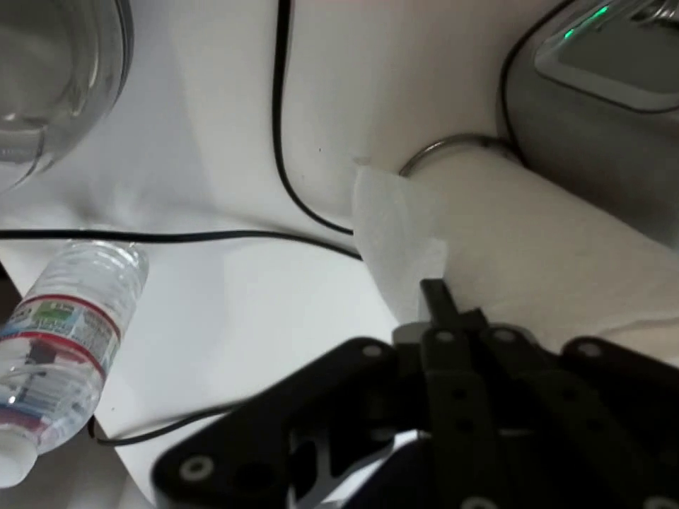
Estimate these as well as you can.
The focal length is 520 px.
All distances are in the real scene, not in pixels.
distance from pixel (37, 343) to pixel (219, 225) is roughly 16.5cm
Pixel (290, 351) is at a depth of 49.5cm.
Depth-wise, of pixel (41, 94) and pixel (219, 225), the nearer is pixel (41, 94).
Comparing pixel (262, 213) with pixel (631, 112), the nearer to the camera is pixel (631, 112).
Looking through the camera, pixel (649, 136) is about 23.8cm away.
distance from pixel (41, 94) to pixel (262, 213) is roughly 18.7cm
